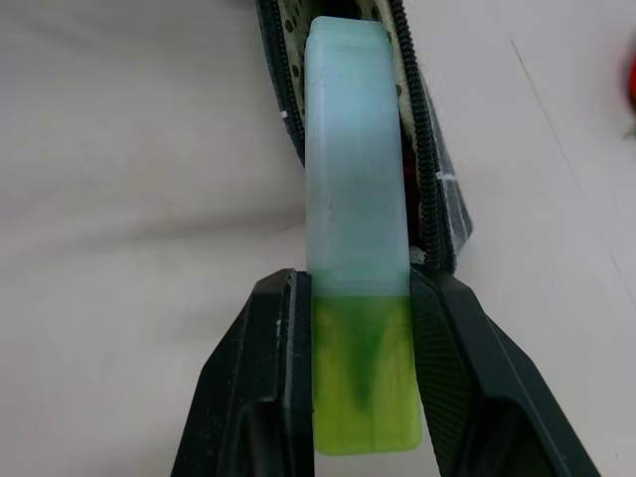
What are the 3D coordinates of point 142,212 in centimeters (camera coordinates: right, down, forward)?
(-7.6, -1.2, 17.4)

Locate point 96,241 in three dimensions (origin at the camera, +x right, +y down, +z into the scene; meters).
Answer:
(-0.091, 0.001, 0.165)

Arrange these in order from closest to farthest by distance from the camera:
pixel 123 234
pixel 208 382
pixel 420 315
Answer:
1. pixel 208 382
2. pixel 420 315
3. pixel 123 234

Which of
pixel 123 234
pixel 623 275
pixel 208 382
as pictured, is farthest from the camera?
pixel 623 275

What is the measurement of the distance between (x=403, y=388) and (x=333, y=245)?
35 mm

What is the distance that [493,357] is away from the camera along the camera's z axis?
6.3 cm

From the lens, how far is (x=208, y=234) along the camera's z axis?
18.1 cm

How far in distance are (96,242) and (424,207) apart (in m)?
0.135

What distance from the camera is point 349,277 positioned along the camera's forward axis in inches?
3.50

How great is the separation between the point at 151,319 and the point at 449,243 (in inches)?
4.83

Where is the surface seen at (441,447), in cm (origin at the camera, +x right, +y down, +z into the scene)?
(2.4, 3.9, 7.2)

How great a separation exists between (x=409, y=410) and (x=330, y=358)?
0.022 meters

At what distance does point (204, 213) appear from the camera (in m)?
0.183

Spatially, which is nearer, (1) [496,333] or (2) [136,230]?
(1) [496,333]

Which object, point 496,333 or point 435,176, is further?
point 435,176

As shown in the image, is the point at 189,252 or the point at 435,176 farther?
the point at 189,252

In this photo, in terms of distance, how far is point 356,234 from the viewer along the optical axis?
0.091 meters

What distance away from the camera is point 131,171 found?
6.99 inches

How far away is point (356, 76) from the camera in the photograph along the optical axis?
0.104 meters

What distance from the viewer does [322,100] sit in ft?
0.329

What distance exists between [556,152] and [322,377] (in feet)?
0.862

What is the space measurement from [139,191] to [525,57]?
0.280 meters

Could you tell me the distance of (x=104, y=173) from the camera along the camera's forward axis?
17.3 cm
